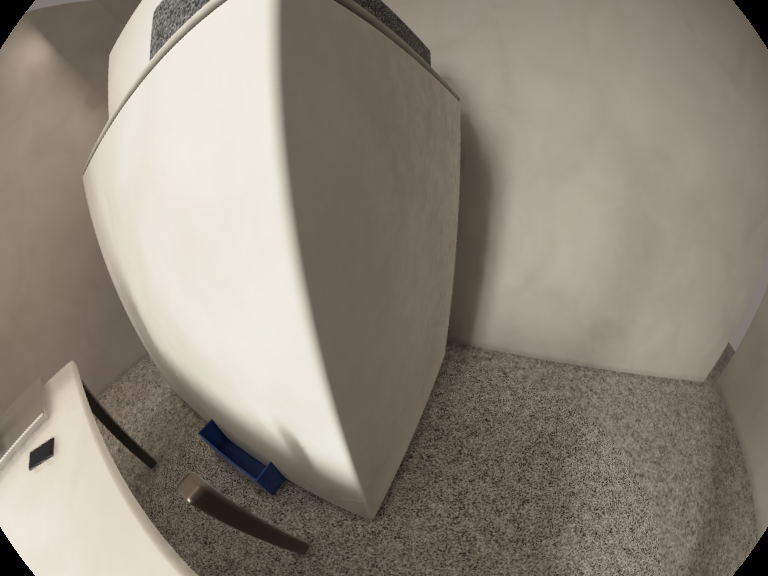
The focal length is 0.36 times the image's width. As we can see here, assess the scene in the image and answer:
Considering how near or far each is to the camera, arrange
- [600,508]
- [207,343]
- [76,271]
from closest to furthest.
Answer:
[207,343] < [600,508] < [76,271]

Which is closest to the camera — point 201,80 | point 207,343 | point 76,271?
point 201,80

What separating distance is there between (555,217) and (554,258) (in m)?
0.23

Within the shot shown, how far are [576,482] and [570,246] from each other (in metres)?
1.20

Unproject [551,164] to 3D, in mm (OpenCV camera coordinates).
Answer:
(811, -598, 1054)

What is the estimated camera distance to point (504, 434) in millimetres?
1148

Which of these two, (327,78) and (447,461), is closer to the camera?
(327,78)

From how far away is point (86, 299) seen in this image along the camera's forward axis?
1.10 meters

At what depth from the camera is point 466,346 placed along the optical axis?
1.75 meters

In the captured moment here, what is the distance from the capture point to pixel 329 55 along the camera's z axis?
8.82 inches

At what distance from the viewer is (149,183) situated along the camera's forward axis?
1.096ft

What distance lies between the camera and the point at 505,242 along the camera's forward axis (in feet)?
4.42

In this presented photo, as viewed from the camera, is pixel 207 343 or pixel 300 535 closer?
pixel 207 343

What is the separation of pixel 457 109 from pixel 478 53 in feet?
1.42

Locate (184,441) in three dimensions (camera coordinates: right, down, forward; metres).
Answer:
(-1.120, 0.862, 1.069)

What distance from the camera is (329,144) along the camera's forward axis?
272 mm

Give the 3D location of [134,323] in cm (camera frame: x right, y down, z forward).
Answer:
(-135.8, 19.3, 103.5)

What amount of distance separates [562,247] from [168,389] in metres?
2.60

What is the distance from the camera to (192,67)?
19.2cm

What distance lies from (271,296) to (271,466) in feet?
3.22

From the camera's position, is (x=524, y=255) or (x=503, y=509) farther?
(x=524, y=255)

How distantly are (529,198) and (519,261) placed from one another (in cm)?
35.2

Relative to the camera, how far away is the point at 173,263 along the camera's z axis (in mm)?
407
